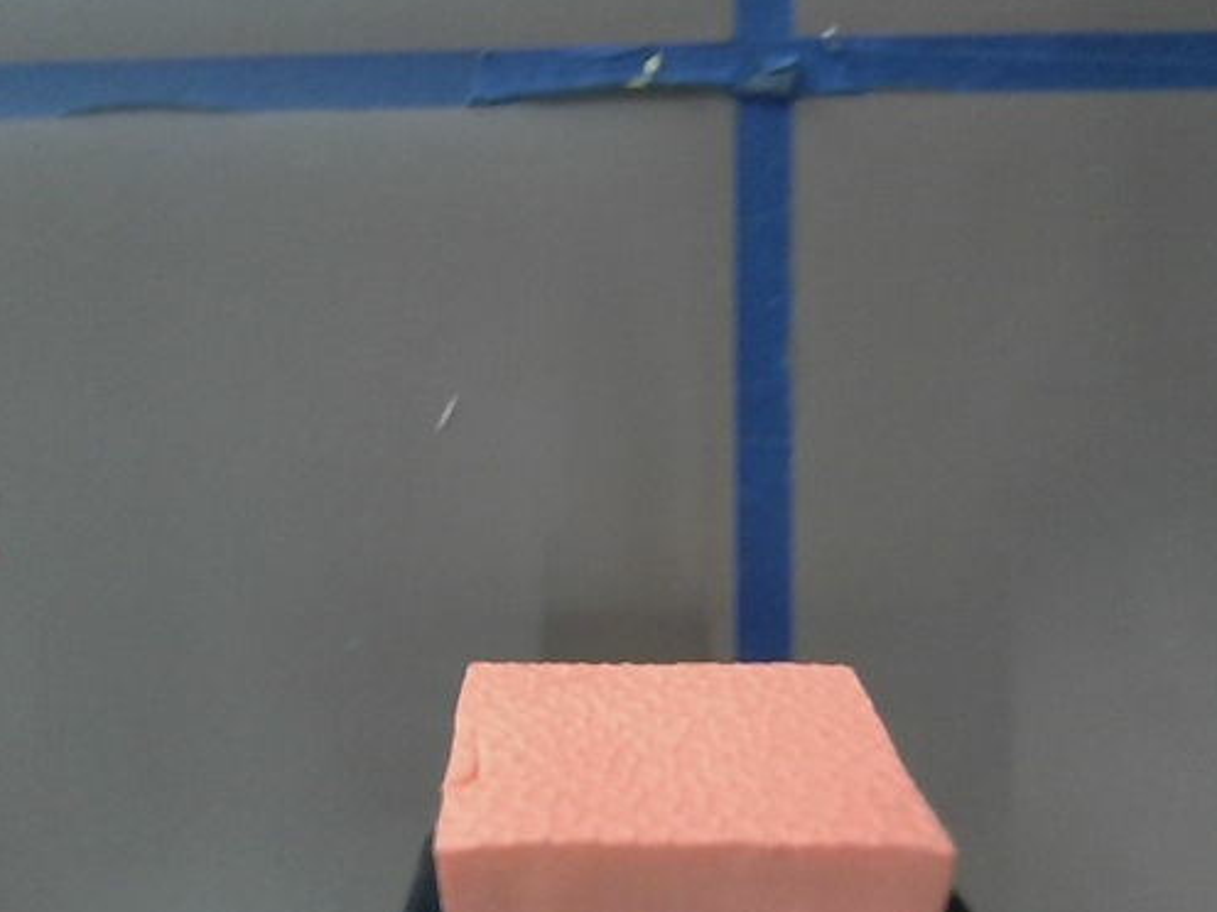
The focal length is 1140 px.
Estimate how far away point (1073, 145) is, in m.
0.19
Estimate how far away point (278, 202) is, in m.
0.20
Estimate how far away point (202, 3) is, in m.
0.20
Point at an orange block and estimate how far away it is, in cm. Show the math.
Location: (695, 864)
Edge pixels: (437, 865), (953, 865)
Size in the image = 953 − 437 = 516 px
Real size ≈ 5.1 cm
Distance = focal length × real size / size in the image = 1140 × 5.1 / 516 = 11.3 cm
